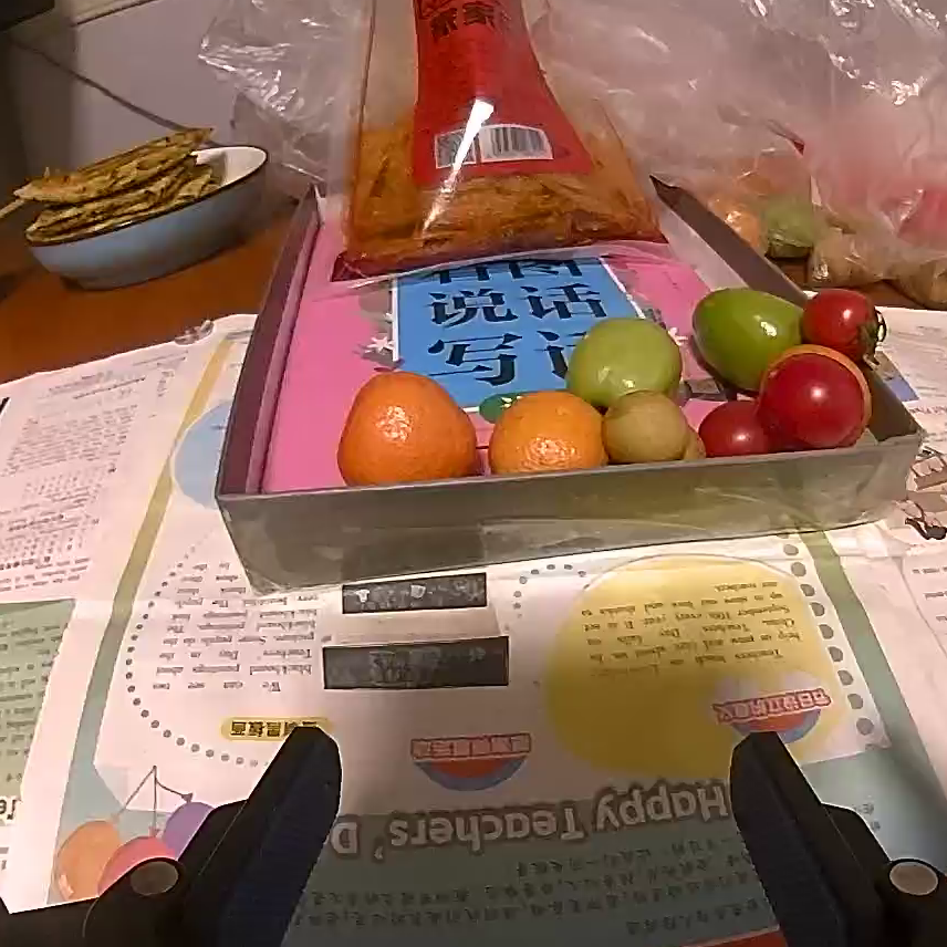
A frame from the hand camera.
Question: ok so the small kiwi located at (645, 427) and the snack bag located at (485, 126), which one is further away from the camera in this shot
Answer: The snack bag.

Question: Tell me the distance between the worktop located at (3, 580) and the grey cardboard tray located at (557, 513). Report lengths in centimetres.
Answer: 20.3 cm.

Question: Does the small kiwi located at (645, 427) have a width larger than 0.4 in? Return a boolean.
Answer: True

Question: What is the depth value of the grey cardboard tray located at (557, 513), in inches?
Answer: 7.6 in.

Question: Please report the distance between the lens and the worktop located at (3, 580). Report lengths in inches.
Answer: 7.6 in.

